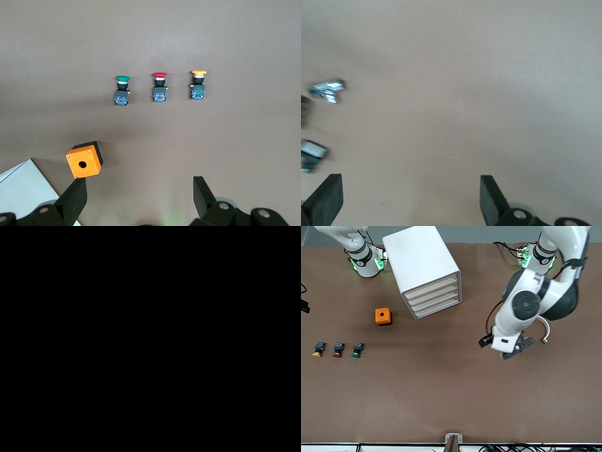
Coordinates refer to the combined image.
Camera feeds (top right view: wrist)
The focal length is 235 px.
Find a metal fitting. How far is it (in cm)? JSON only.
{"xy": [327, 90], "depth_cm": 40.6}
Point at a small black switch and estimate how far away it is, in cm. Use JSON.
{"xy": [311, 153], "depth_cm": 42.9}
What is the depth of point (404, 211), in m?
0.49
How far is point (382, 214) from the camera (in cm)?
49.6
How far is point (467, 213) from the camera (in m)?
0.49
